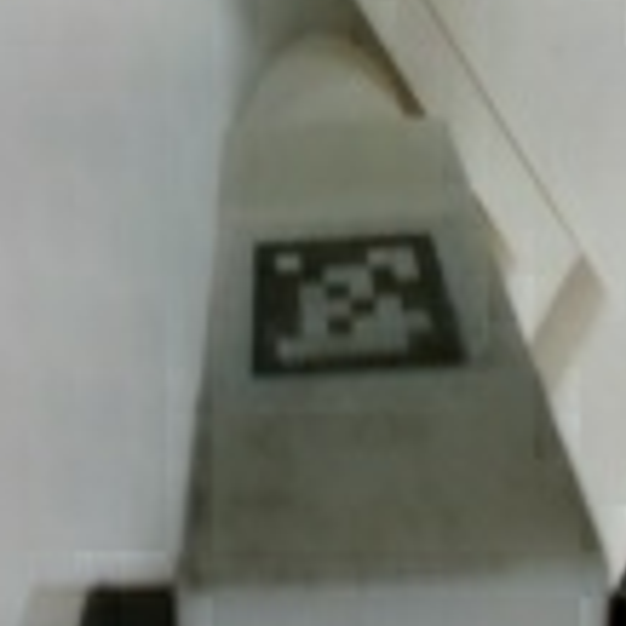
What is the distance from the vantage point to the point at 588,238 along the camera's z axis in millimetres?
135

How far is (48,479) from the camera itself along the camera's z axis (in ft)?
0.529

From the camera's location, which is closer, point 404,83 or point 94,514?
point 404,83

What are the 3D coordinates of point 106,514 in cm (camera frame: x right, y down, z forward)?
(-3.7, 2.0, 16.3)

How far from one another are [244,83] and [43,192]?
0.035m

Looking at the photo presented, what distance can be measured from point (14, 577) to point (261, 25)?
7.1 cm

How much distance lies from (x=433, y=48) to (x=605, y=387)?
41mm

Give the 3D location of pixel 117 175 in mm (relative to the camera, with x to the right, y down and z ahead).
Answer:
(-33, -13, 152)

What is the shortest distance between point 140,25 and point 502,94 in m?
0.059

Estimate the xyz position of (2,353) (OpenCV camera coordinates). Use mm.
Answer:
(-53, 4, 156)

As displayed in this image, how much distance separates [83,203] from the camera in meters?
0.153

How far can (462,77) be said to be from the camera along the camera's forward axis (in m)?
0.128

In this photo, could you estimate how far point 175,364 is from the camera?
0.159 metres

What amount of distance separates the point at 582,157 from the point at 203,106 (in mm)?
61

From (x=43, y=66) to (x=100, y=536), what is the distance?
48mm

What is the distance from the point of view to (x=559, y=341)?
138 mm

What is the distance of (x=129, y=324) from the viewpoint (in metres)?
0.157

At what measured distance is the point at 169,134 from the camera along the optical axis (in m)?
0.152

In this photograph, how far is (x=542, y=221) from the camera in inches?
5.26
